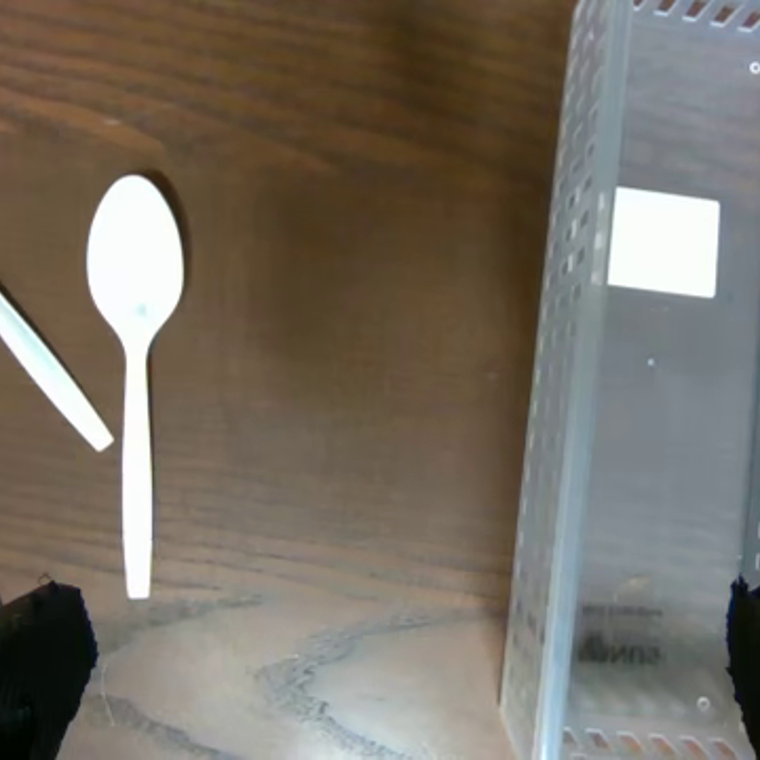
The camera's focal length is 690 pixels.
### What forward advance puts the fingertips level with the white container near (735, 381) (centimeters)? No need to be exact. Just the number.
21

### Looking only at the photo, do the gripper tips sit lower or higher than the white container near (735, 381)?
lower

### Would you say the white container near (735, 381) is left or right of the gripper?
right

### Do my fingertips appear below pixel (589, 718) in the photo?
no

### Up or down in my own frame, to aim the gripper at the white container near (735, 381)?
down

